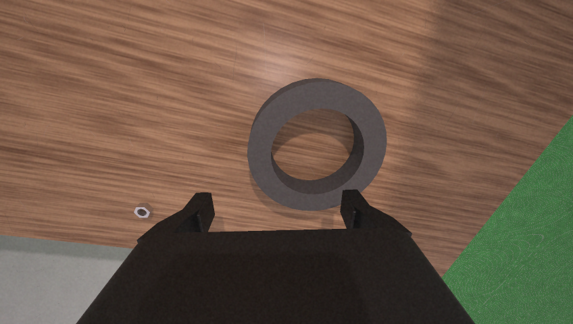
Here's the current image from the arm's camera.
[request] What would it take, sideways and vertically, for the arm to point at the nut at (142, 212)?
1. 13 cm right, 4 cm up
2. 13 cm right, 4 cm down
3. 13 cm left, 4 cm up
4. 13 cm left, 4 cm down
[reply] 4.
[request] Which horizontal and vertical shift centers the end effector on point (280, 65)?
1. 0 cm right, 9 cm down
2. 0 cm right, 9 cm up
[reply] 2.
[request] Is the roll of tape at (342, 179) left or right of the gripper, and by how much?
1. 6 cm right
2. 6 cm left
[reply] 1.
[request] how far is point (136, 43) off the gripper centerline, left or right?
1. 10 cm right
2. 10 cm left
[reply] 2.
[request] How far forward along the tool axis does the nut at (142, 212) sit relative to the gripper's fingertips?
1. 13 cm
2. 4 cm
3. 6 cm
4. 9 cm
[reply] 2.
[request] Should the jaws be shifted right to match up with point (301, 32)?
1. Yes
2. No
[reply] 1.
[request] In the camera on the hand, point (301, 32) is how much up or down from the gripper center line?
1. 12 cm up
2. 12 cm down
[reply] 1.
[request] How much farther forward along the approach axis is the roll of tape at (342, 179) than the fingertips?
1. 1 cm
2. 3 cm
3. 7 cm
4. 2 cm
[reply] 2.
